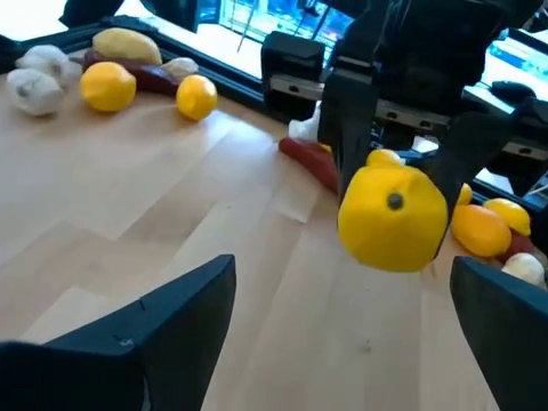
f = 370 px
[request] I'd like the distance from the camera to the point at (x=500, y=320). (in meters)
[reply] 0.079
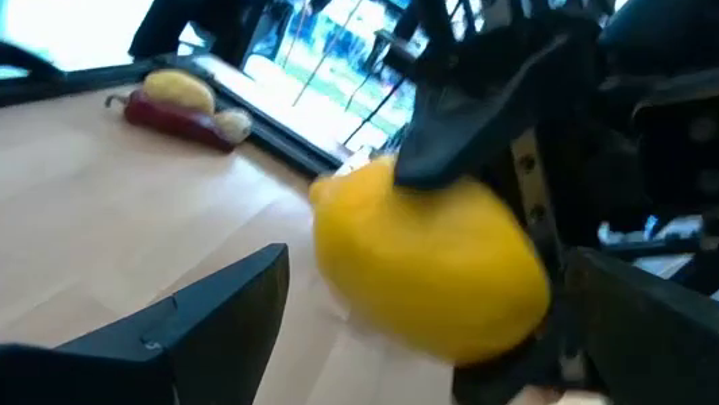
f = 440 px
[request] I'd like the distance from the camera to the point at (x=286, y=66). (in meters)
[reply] 2.795
